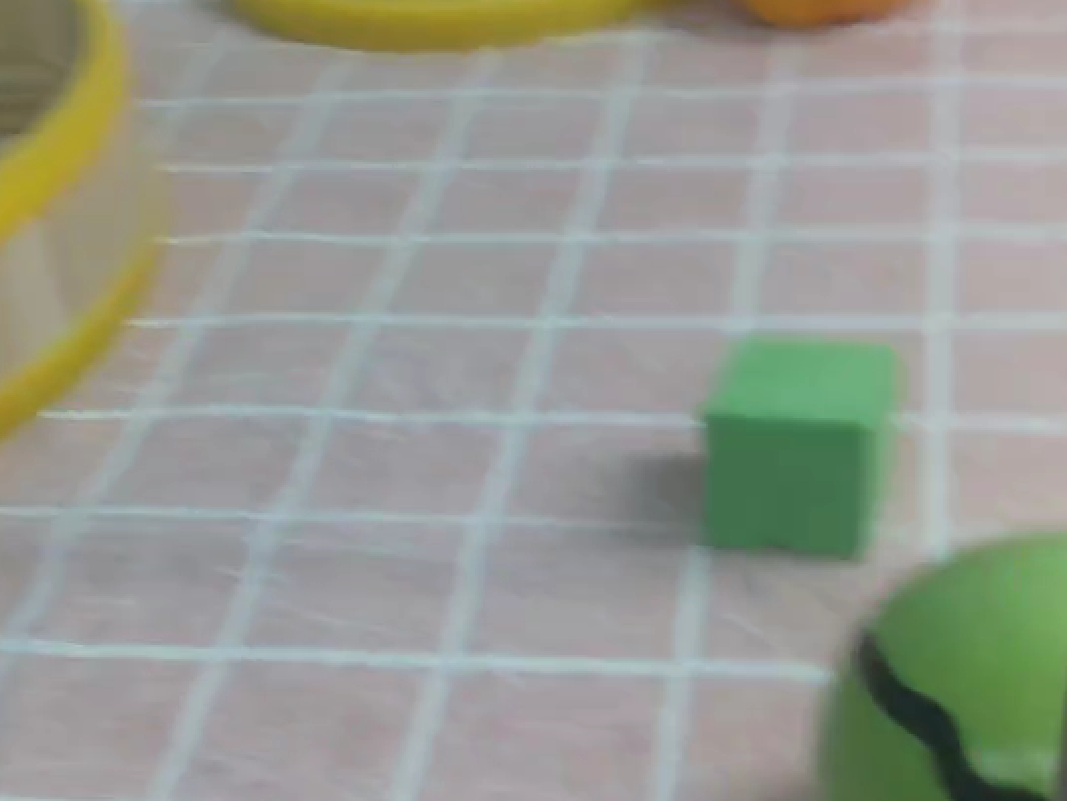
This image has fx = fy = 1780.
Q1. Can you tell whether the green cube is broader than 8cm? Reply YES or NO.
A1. NO.

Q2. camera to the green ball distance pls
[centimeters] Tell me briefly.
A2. Looking through the camera, the green ball is about 25.8cm away.

